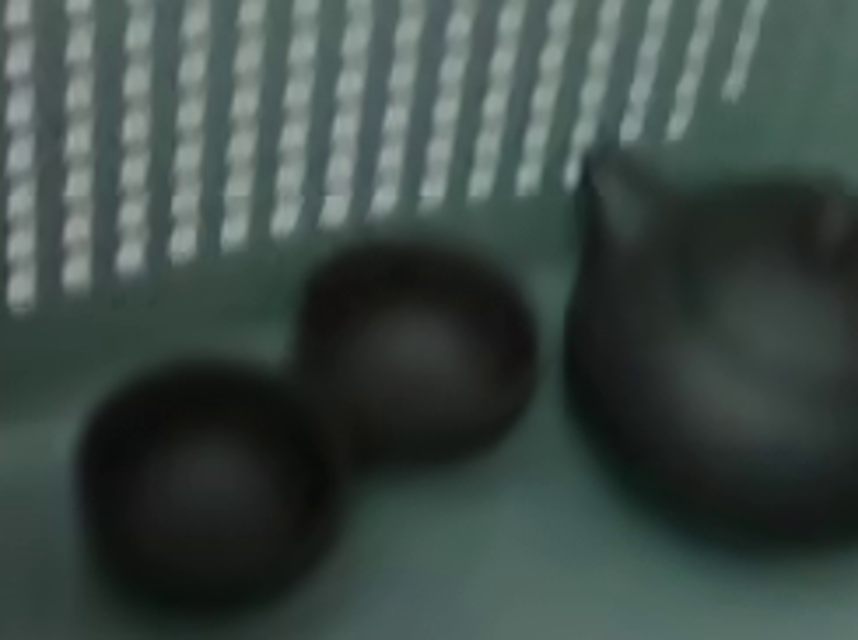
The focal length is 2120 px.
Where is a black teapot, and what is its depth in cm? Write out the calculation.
Position in the image: (772, 365)
Endpoints: (809, 546), (849, 191)
Size in the image = sqrt((849 - 809)^2 + (546 - 191)^2) = 357 px
Actual size: about 6.7 cm
Distance from the camera = focal length * actual size / size in the image = 2120 * 6.7 / 357 = 39.8 cm
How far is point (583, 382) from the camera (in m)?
0.41
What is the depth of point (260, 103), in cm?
37.8
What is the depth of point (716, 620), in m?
0.40
